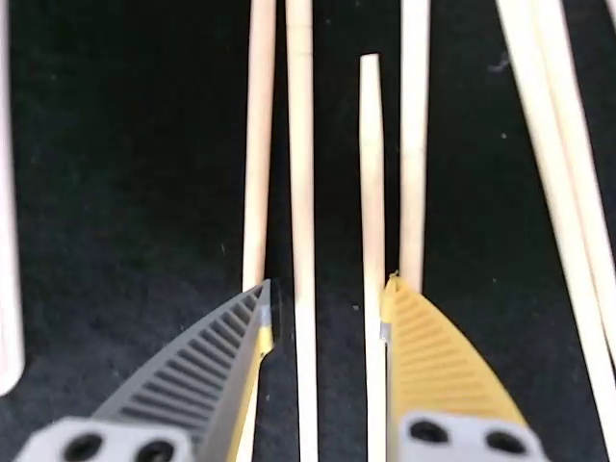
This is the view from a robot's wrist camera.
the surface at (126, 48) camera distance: 110 mm
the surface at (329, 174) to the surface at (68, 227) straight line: 78 mm
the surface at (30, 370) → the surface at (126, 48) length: 110 mm
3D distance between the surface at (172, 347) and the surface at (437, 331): 61 mm
